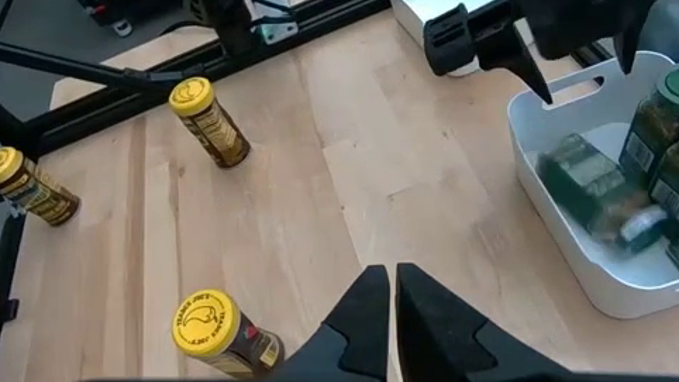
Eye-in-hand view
Tell me the distance from the viewpoint to the spot at pixel (172, 375). (in m) Answer in JSON. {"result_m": 0.426}
From the camera's point of view, which is nearer: the spot at pixel (134, 229) or the spot at pixel (400, 251)? Answer in JSON. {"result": "spot at pixel (400, 251)"}
Along the viewing direction, how far away is the spot at pixel (536, 238), in m? Answer in JSON. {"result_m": 0.402}
Please compute the straight-line distance between the spot at pixel (400, 251) and the spot at pixel (172, 375). (in m) Answer in JSON. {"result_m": 0.246}
